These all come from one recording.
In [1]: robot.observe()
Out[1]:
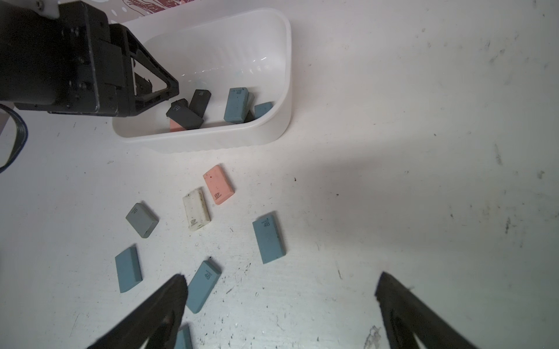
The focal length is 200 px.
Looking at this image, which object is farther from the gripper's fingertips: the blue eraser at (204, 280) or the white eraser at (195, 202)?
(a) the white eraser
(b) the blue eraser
a

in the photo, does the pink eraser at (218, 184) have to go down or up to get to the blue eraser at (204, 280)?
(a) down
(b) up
a

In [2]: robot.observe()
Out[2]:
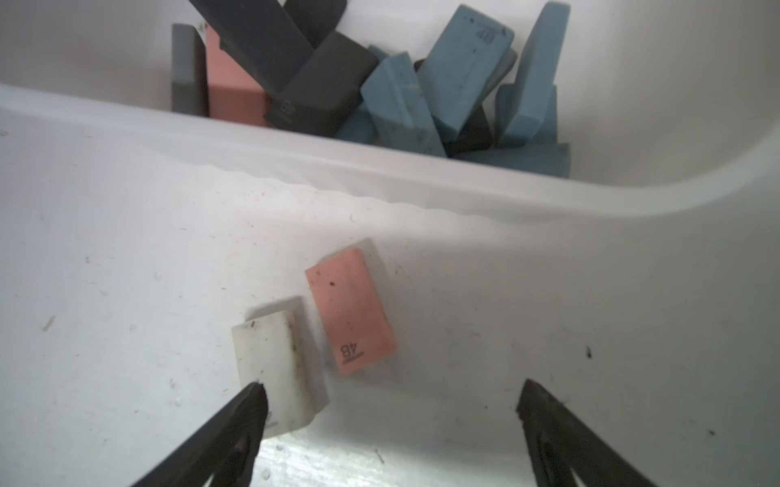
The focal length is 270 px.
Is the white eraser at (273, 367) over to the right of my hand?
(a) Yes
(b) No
b

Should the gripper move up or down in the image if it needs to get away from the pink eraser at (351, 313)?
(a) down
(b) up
a

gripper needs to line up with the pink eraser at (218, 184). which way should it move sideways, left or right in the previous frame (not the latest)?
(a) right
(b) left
b

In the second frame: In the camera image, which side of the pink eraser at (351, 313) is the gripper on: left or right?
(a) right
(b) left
a

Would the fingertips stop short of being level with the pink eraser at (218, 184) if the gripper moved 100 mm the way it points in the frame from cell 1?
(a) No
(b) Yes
b

